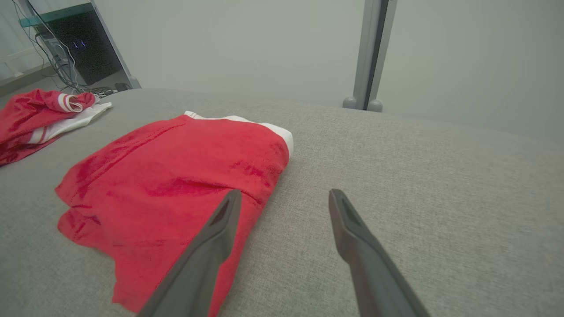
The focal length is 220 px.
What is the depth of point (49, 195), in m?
0.24
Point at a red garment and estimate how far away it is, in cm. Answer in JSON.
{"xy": [143, 190], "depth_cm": 16.5}
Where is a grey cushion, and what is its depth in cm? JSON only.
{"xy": [453, 187], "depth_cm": 20.0}
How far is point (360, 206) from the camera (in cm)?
19.0
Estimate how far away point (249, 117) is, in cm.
33.0
